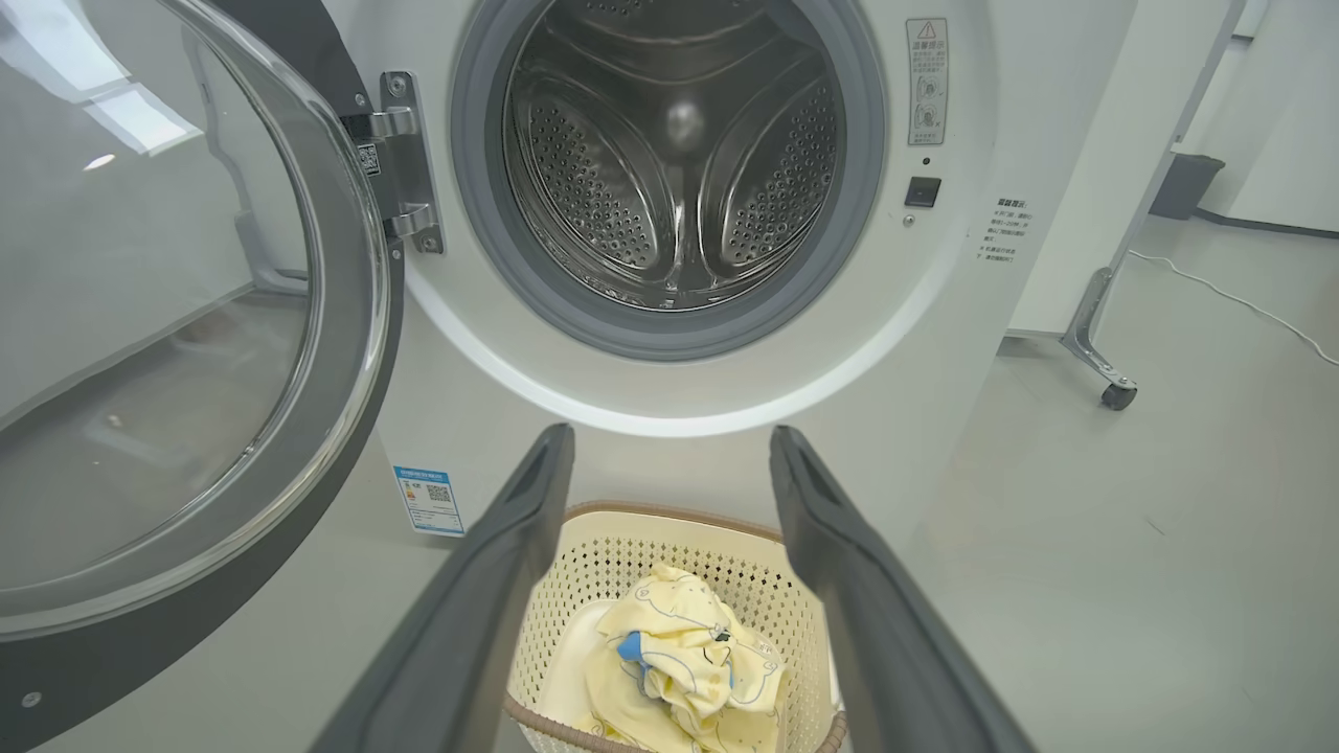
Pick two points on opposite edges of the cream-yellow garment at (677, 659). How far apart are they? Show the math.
True size ~ 17.3 cm
Opposite edges: (596, 651), (784, 671)
Size in the image = sqrt((784 - 596)**2 + (671 - 651)**2) = 189 px
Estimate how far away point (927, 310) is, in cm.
40.6
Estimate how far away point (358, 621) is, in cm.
55.7
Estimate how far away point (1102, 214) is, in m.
0.963
